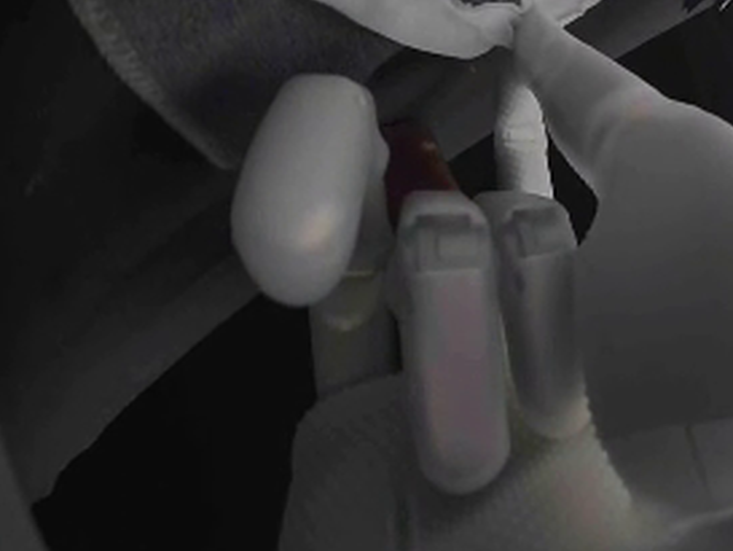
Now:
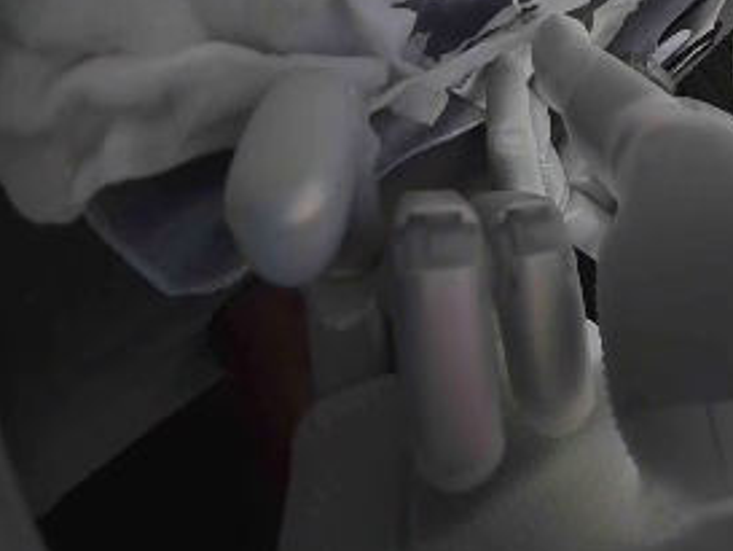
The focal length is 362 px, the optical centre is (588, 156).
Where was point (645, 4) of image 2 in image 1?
out of view
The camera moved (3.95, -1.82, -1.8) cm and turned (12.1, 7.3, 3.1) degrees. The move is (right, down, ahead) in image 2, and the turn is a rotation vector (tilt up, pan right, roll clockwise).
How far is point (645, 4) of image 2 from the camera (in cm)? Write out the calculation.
In image 1: out of view, so can't triangulate
Depth by eye ≈ 20.8 cm
